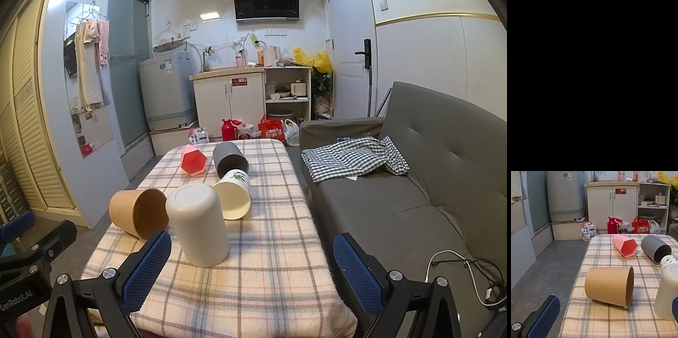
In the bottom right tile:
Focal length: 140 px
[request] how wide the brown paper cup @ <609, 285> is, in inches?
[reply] 2.9 inches
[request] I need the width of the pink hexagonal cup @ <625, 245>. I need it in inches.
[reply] 2.5 inches
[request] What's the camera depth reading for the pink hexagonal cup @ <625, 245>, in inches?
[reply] 18.6 inches
